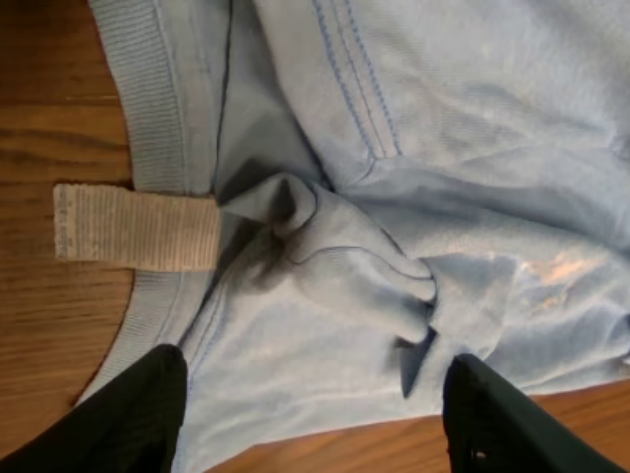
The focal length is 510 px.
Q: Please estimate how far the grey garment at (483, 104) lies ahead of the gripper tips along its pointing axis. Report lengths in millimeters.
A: 91 mm
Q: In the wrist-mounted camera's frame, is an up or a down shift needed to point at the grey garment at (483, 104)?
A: Up
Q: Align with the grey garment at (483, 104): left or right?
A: Right
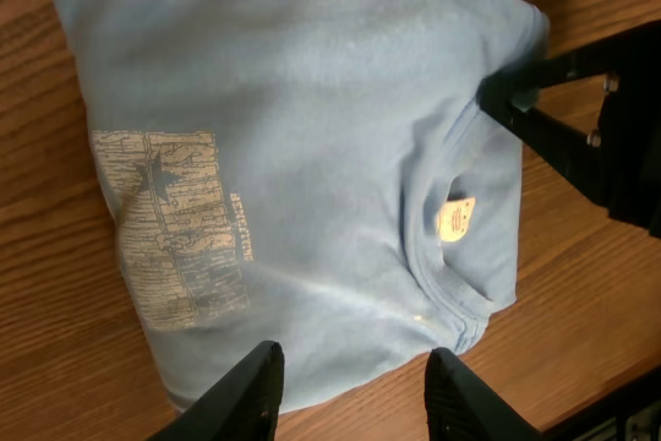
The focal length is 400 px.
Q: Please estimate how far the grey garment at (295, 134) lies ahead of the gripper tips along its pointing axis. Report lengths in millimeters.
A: 95 mm
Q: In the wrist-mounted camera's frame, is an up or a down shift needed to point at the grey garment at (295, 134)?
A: Up
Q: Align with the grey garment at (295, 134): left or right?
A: Left
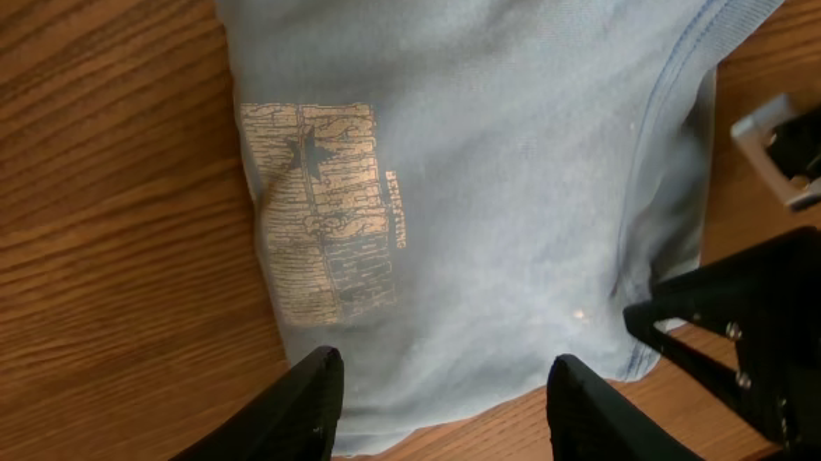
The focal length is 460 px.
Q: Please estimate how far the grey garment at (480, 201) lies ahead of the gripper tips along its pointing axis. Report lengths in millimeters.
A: 106 mm
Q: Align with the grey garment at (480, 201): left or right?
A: Right
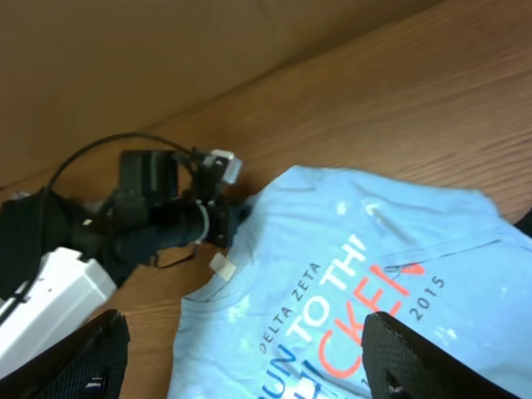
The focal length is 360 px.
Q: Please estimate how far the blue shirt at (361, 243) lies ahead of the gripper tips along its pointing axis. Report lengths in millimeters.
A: 358 mm
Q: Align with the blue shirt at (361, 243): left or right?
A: Right
